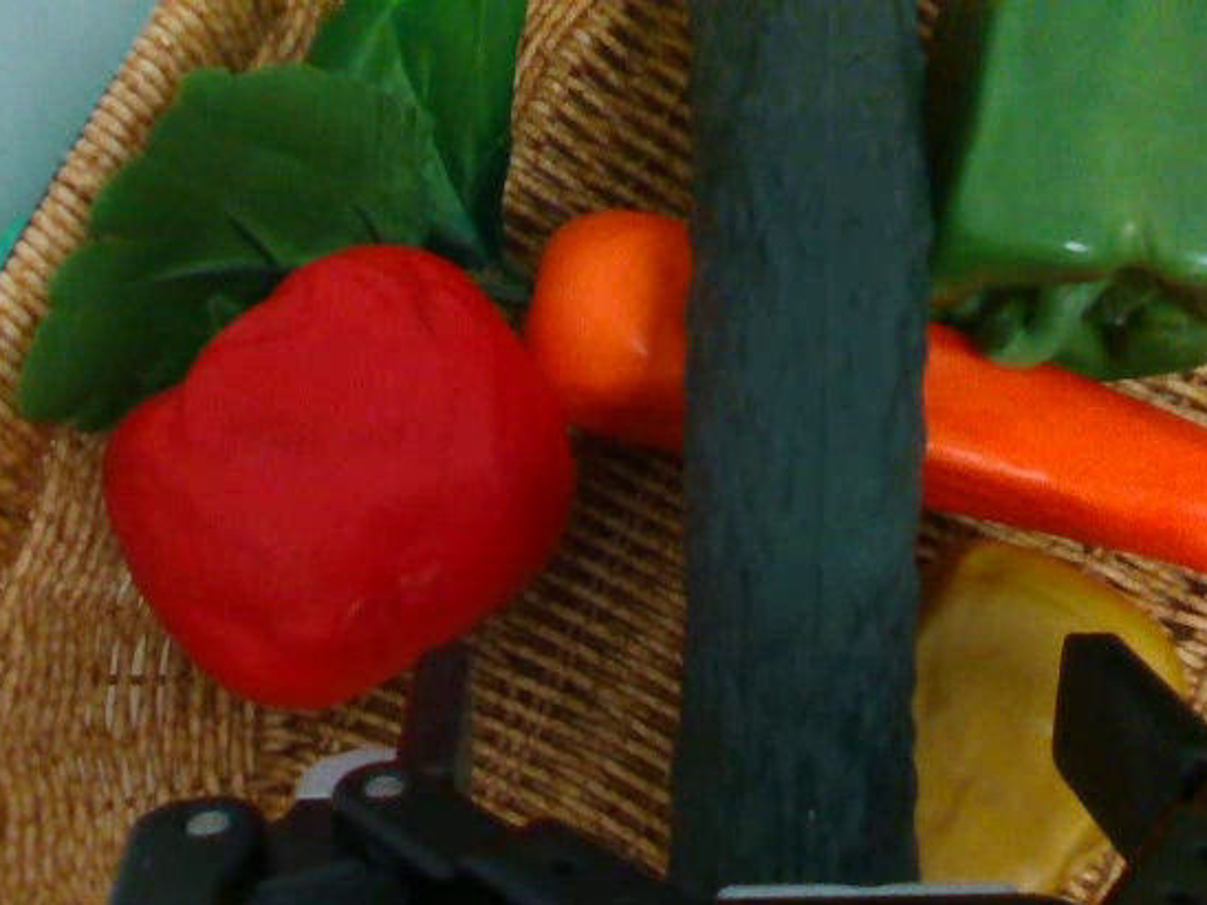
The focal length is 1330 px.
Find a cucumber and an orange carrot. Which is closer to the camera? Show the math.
Cucumber: at (805, 443), depth ≈ 19.9 cm
Orange carrot: at (1071, 452), depth ≈ 24.1 cm
Compare the depths: 19.9 < 24.1
Closer: cucumber
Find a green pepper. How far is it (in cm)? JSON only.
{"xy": [1102, 155], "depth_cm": 21.6}
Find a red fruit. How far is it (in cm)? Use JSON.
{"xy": [335, 474], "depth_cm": 20.4}
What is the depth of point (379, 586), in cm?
20.7
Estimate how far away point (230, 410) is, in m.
0.206
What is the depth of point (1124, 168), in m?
0.216
